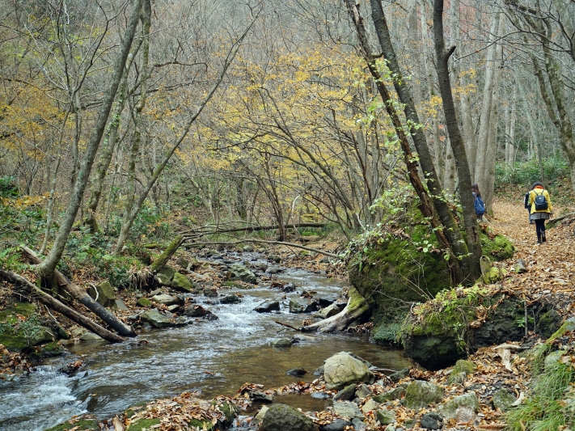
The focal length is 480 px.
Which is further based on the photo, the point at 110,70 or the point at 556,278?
the point at 110,70

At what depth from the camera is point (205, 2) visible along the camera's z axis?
18478 millimetres

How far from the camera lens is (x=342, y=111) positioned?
15776mm

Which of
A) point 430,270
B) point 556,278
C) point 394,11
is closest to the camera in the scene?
point 556,278

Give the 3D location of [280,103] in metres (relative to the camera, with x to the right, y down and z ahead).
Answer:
(-0.24, -3.61, 15.48)

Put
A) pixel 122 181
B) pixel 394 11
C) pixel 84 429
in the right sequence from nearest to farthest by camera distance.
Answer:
pixel 84 429
pixel 394 11
pixel 122 181

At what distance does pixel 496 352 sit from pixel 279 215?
52.8 feet

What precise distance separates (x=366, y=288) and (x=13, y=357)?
618 centimetres

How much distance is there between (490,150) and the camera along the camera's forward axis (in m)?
19.7

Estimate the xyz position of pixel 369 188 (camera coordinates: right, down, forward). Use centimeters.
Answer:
(238, -80, 1390)

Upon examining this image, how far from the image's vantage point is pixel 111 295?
10647mm

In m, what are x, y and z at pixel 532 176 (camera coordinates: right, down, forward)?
(16.56, -2.62, 32.16)

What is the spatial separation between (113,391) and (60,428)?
1397 millimetres

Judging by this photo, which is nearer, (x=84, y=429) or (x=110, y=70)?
(x=84, y=429)

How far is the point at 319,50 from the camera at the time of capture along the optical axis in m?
14.5

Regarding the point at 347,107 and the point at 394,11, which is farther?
the point at 394,11

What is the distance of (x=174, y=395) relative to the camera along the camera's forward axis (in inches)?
251

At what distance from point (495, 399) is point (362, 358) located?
121 inches

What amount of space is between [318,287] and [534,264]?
6.95 m

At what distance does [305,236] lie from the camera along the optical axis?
77.3ft

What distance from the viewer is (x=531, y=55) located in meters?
13.4

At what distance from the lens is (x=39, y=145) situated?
17.6 metres

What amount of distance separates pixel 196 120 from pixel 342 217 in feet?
26.6
